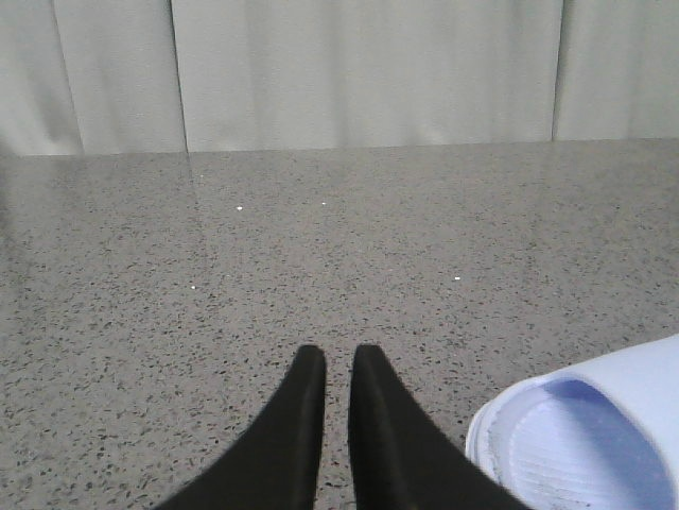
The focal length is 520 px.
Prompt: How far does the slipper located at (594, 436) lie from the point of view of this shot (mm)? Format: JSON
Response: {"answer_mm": 189}

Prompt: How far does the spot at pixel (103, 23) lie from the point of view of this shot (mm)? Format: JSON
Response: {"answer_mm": 547}

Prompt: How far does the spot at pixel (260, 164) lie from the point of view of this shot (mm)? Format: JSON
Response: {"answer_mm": 560}

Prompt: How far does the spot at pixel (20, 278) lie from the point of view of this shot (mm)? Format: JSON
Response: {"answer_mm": 340}

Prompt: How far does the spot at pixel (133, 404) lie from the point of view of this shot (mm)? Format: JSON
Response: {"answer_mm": 233}

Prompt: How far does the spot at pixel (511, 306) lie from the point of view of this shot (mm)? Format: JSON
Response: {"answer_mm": 298}

